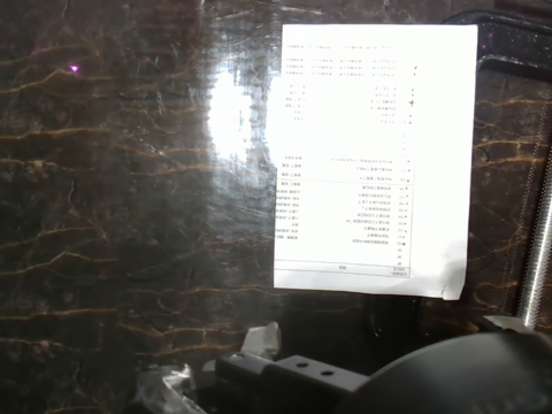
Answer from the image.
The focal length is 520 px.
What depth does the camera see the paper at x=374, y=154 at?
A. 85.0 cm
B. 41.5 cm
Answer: B. 41.5 cm
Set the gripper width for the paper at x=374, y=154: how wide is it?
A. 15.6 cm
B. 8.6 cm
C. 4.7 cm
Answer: A. 15.6 cm
